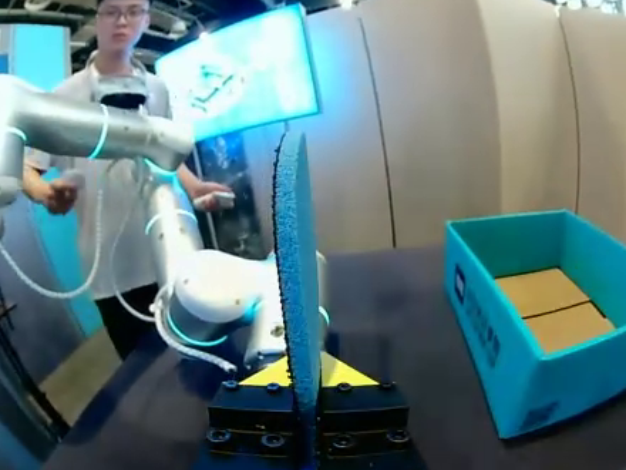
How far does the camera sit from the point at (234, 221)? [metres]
2.20 m
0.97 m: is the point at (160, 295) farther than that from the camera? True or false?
false
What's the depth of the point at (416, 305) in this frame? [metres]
0.54 m
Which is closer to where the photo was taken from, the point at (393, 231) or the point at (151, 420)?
the point at (151, 420)
